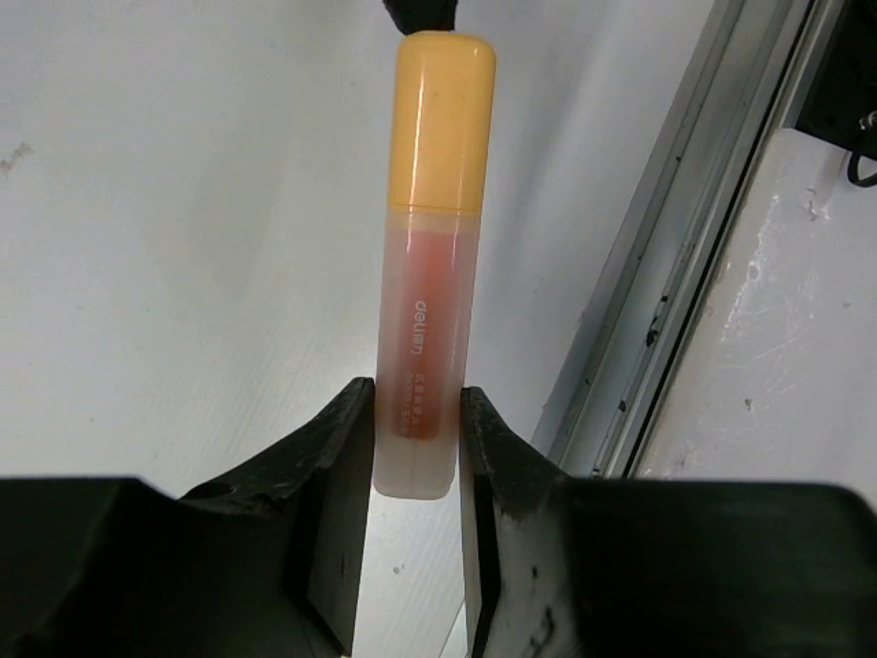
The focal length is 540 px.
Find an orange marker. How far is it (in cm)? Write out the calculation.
Position in the image: (446, 69)
Endpoints: (417, 498), (447, 33)
Span in pixels = sqrt((447 - 417)**2 + (498 - 33)**2) = 466 px
Real span ~ 11.6 cm
Depth = focal length * real span / span in pixels = 540 * 11.6 / 466 = 13.4 cm
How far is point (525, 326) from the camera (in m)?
0.339
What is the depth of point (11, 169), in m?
0.353
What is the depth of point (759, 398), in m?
0.329
